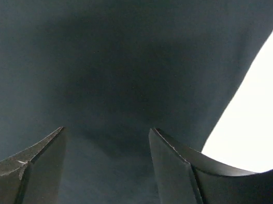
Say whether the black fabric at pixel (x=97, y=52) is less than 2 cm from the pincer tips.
No
